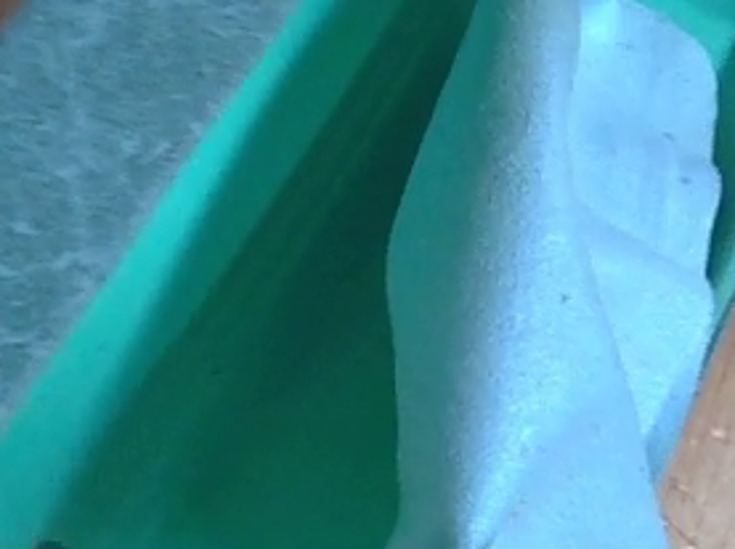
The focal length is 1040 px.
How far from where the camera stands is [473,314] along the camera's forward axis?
0.107 meters

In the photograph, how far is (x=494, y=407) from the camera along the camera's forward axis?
4.00 inches

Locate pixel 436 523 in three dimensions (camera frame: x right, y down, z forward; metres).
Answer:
(0.006, 0.022, 0.093)

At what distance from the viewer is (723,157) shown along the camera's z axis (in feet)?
0.563

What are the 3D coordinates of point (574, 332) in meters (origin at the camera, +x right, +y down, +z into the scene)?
(0.023, 0.006, 0.112)

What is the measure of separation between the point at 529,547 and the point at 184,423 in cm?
6.1

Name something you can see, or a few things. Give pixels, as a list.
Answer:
- lid (59, 144)

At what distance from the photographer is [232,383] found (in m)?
0.148

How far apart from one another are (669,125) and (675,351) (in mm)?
51

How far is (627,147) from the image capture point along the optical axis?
0.162 m

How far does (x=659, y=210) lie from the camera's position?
6.15 inches

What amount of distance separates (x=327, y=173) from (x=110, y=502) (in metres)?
0.057

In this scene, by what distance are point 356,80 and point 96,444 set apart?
0.218 ft

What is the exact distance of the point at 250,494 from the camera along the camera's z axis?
14.2cm

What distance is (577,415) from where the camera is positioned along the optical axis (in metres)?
0.108
